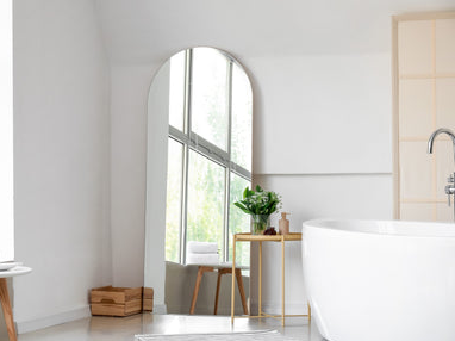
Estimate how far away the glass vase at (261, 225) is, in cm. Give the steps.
Edge pixels: (250, 224), (270, 224)
True span ~ 13.7 cm
Apparent span = 270 - 250 = 20 px
Focal length ~ 750 px
Distance from the camera = focal length * true span / apparent span = 750 * 13.7 / 20 = 513.8 cm
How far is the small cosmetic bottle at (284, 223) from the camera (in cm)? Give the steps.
Edge pixels: (283, 211), (284, 235)
True span ~ 16.1 cm
Apparent span = sqrt((284 - 283)**2 + (235 - 211)**2) = 24 px
Distance from the camera = focal length * true span / apparent span = 750 * 16.1 / 24 = 503.1 cm
